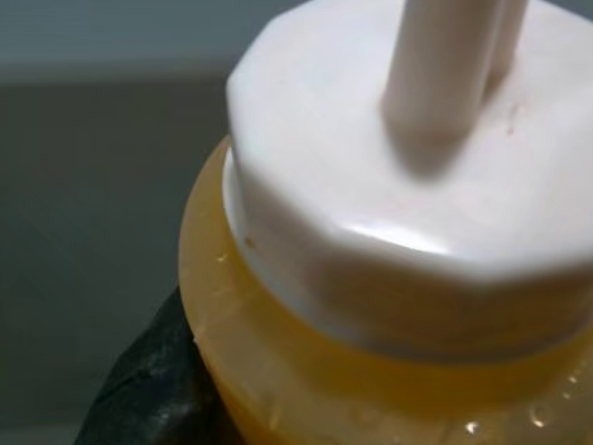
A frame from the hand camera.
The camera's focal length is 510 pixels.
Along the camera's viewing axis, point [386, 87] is 56 mm out.
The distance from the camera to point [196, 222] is 66 mm.
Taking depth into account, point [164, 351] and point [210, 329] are 7 mm apart.
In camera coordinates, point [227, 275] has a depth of 60 mm.
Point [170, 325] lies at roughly 64 mm from the camera.
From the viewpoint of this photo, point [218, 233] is 63 mm away.
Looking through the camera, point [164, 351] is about 63 mm away.
